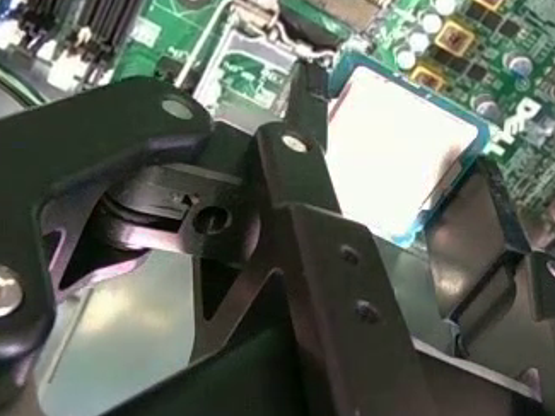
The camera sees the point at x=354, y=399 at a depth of 67 millimeters.
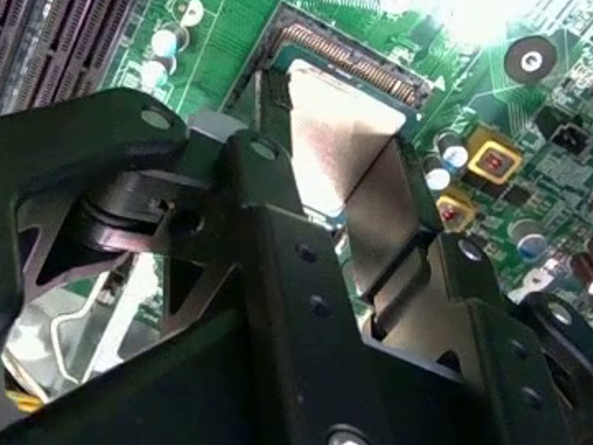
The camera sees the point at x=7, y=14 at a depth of 142 millimeters.
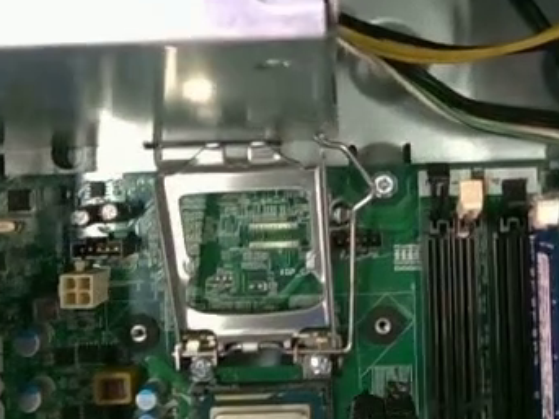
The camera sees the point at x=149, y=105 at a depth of 109 millimeters.
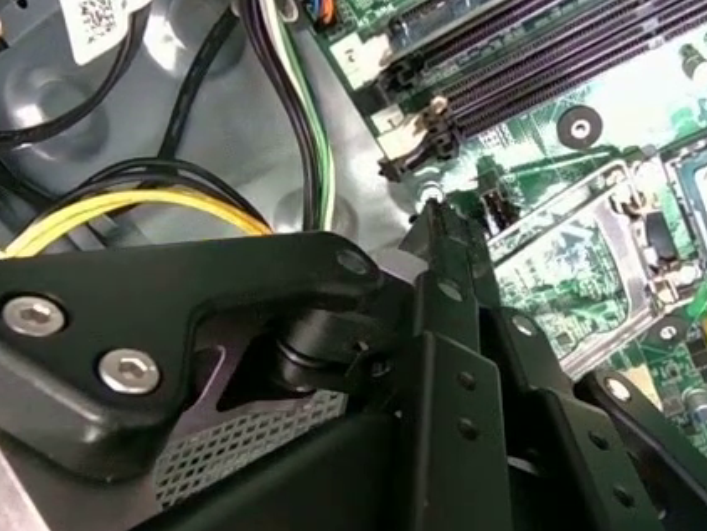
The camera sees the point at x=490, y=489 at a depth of 74 millimeters.
